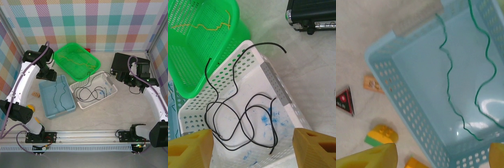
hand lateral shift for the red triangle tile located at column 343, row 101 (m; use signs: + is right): -0.221
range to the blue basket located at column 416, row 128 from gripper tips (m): 0.200
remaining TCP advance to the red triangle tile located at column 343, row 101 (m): 0.240
